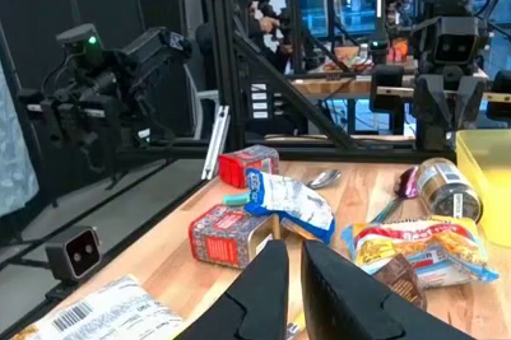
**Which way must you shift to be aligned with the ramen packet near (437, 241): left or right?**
Right.

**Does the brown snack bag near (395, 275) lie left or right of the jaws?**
Right.

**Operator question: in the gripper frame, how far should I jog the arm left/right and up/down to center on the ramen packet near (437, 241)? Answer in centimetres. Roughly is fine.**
Right: 14 centimetres, down: 11 centimetres.

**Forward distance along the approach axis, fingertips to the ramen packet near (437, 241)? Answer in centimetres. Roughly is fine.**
22 centimetres.

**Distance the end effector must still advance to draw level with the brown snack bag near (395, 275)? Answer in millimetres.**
178 millimetres.

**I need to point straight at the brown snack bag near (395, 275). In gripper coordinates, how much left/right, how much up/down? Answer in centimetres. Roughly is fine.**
Right: 9 centimetres, down: 12 centimetres.

